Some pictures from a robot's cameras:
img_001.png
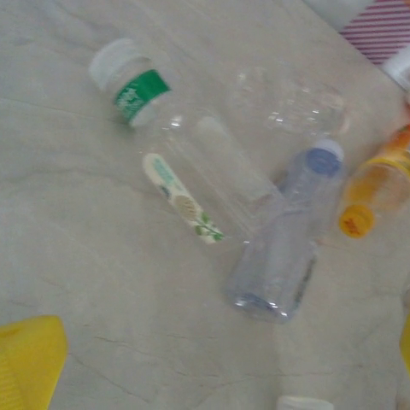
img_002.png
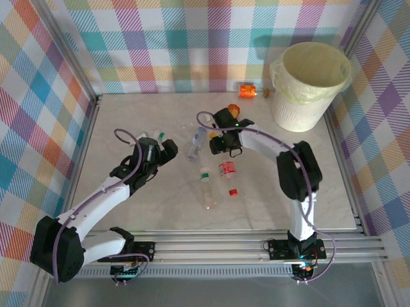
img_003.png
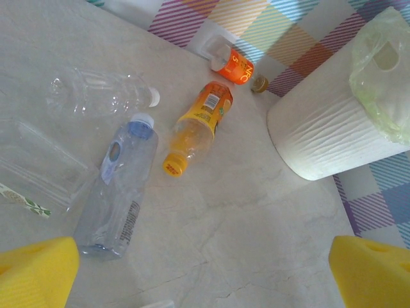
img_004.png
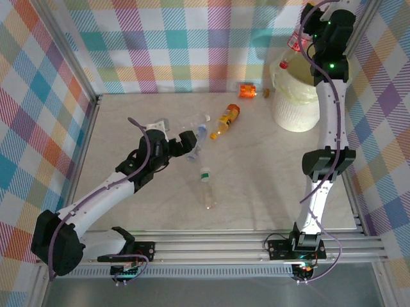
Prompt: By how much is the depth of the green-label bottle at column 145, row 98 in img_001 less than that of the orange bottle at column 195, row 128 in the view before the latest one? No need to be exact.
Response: 15 centimeters.

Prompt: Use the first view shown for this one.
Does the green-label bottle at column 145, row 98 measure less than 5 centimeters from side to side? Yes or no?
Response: No.

